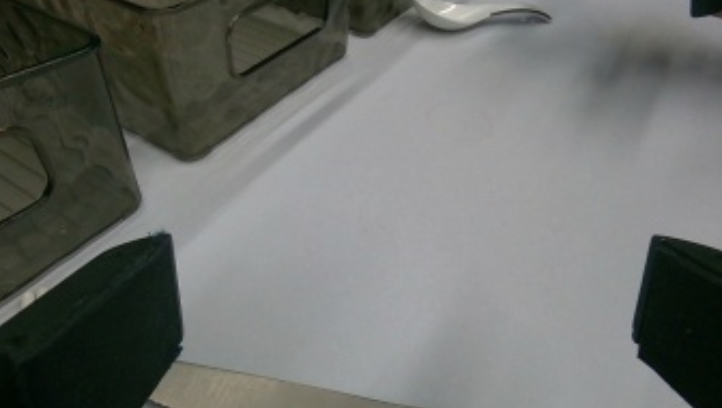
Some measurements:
The camera sees the point at column 413, row 20 at a depth of 37.5 centimeters.
The estimated depth of the point at column 435, row 149 from the camera is 26.1 centimeters.
The picture puts the point at column 265, row 82 at a depth of 25.5 centimeters.
The point at column 632, row 59 and the point at column 265, row 82 are 28.9 centimeters apart.
